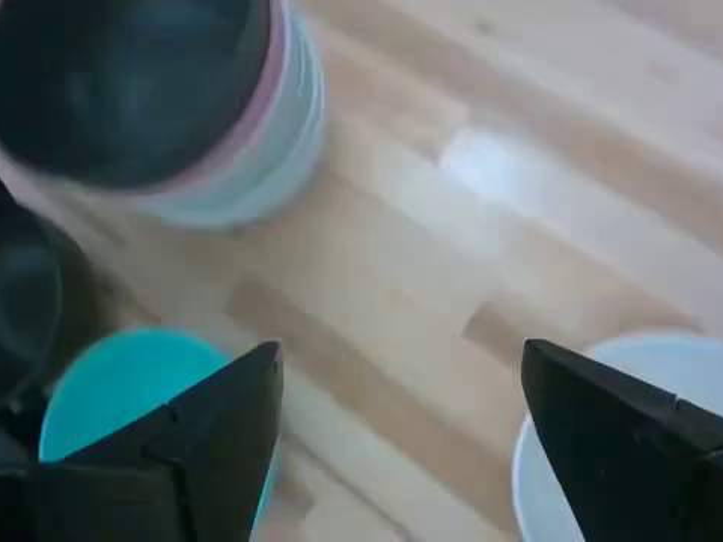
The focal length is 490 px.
Input: Please report the distance between the lens and the white bowl at <719, 386>. Give it in centimeters. Leave out the unit.
Output: 26.2
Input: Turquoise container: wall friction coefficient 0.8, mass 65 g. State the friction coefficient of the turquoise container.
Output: 0.8
Input: How far does the camera sit from pixel <442, 505> (centimeters)? Leave out the unit.
Output: 31.8
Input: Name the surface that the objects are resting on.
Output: A light wood-plank surface
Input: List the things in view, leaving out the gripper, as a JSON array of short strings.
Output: ["stack of nested bowls or cups", "turquoise round container", "white round dish", "black object at the left edge"]
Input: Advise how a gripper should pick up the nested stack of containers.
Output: Grip the stack gently from the outside and keep it upright so the nested pieces don't slide apart.
